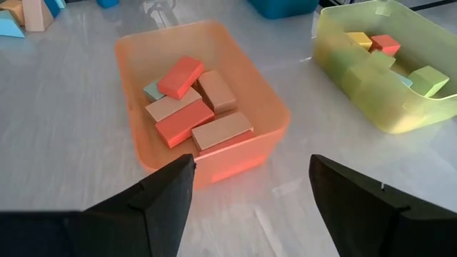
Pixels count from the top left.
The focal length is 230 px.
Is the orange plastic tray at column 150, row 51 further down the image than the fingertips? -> no
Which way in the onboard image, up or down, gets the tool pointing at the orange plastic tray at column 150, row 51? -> up
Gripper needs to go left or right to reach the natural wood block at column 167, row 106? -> left
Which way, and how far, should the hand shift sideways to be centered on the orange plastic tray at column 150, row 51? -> 10.5 cm to the left
